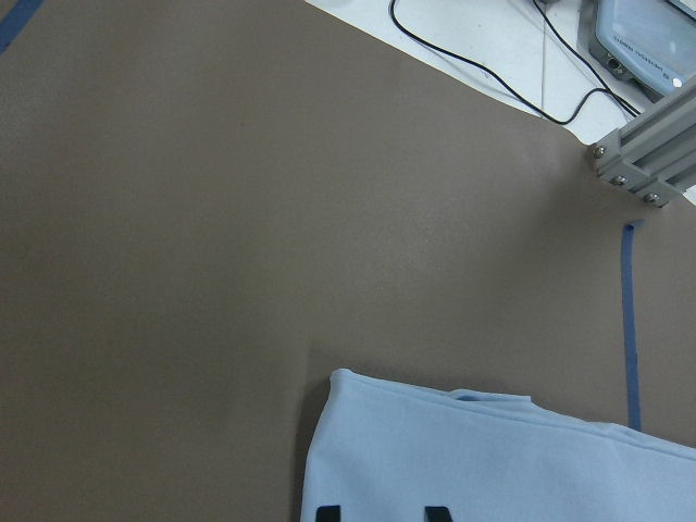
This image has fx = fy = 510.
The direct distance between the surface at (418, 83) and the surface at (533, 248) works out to 13.6 centimeters.
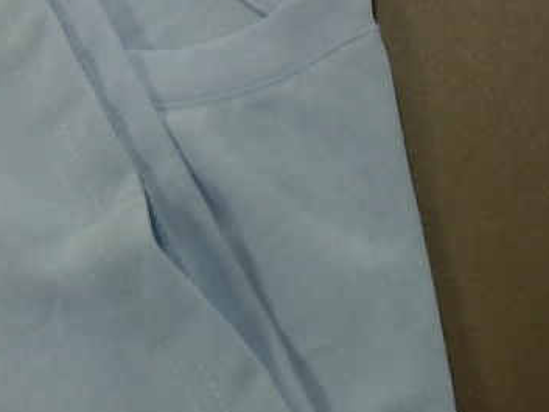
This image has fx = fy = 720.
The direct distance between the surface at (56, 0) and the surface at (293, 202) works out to 10.3 centimeters.
